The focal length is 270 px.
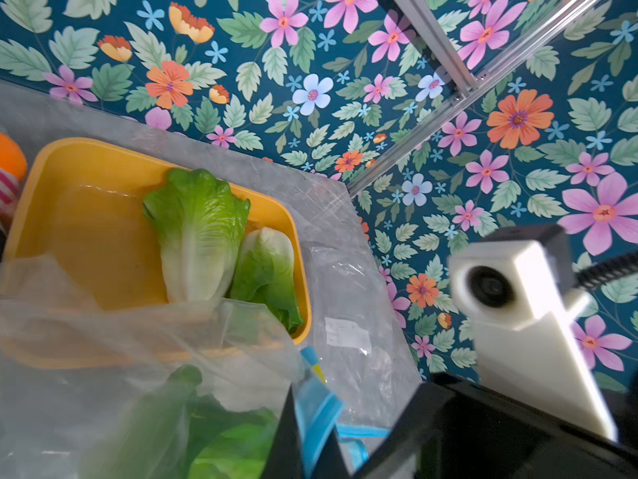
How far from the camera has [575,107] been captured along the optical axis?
538mm

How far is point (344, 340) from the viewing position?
55.4 centimetres

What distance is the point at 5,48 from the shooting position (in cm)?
33.0

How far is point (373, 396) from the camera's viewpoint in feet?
1.779

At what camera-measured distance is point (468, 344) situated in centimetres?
66.6

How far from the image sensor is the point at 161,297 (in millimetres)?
358

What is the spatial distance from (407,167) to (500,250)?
720mm

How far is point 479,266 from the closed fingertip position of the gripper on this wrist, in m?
0.086

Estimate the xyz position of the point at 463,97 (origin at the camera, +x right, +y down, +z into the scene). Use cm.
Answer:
(34.6, -31.8, 65.5)

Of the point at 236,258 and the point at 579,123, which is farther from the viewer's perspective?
the point at 579,123

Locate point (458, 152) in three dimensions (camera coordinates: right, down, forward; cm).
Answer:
(34.8, -20.3, 68.4)

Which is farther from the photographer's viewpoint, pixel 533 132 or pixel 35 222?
pixel 533 132

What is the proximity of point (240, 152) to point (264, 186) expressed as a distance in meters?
0.087

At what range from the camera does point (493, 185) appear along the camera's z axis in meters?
0.634

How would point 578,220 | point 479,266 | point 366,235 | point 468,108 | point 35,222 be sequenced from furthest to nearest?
point 366,235 > point 468,108 > point 578,220 > point 35,222 > point 479,266

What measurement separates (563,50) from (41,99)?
0.914m

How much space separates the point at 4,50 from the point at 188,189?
285 millimetres

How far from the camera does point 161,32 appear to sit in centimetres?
38.0

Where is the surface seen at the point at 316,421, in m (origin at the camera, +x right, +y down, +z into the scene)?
(-0.001, 0.047, 0.073)

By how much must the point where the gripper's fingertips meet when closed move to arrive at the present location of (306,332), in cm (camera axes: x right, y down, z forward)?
(-1.8, 8.3, 31.7)

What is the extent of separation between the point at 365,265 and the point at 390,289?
156 millimetres

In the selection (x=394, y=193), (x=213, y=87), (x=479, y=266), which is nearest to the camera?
(x=479, y=266)

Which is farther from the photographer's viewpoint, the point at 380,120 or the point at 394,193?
the point at 394,193

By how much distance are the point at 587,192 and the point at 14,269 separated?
85.0cm

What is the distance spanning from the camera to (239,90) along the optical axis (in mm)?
496

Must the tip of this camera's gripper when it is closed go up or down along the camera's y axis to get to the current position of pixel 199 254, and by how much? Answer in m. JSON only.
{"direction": "up", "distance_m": 0.033}

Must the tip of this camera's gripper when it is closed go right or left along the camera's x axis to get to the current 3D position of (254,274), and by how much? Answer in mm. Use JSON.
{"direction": "left", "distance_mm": 91}
